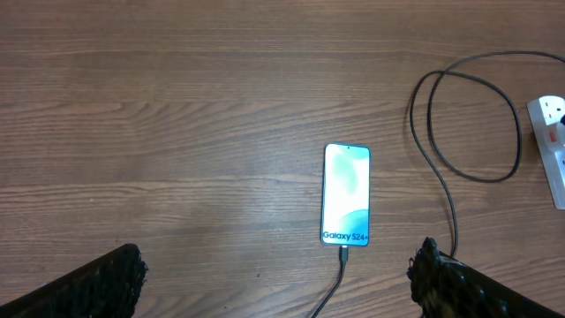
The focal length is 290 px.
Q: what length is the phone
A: 158 millimeters.
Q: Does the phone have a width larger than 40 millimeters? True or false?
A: True.
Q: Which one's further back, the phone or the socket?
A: The socket.
